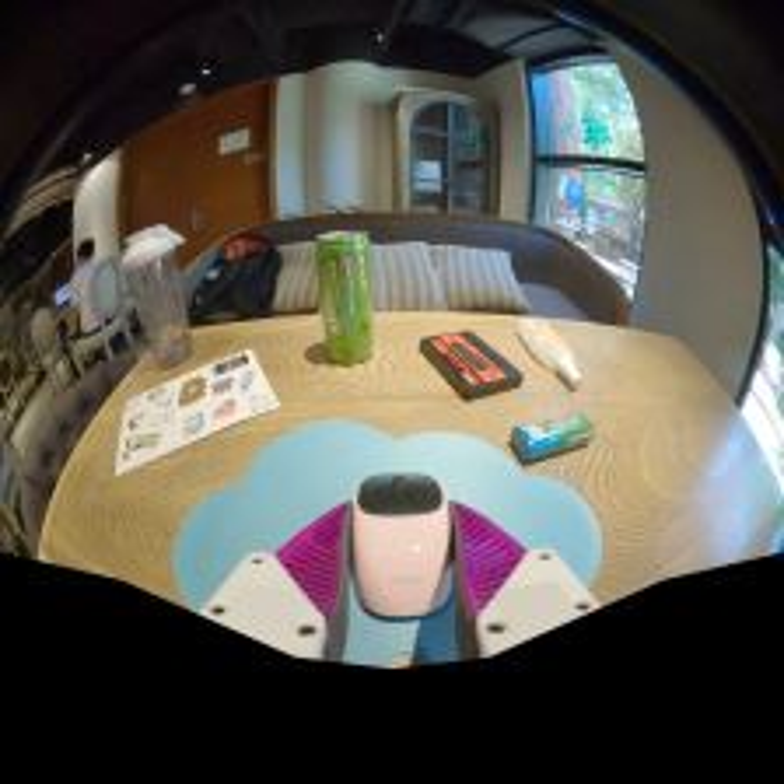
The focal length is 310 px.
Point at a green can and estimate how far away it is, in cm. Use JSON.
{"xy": [341, 257], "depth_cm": 27.8}
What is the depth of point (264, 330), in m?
0.448
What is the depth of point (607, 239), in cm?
123.8
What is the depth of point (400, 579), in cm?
12.0
